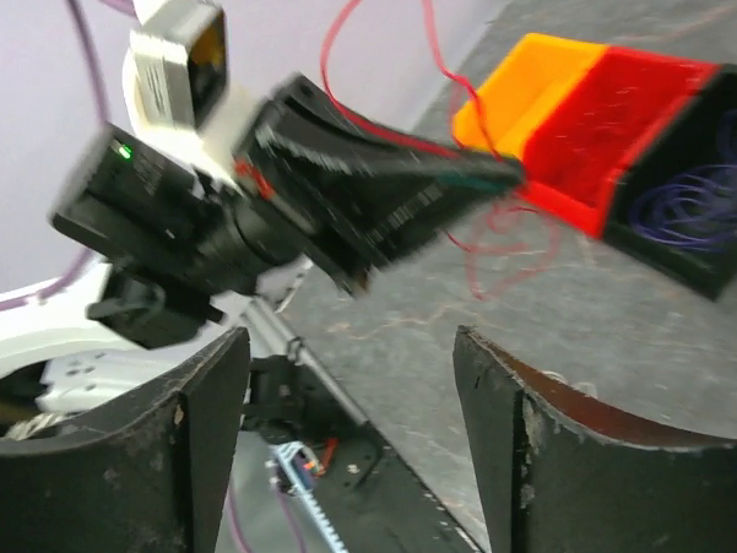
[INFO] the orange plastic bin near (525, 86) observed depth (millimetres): 640
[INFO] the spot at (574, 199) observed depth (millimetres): 502
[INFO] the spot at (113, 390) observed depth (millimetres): 464
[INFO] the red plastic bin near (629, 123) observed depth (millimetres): 548
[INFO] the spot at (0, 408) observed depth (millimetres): 418
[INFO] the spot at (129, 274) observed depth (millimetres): 294
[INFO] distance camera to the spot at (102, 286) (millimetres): 334
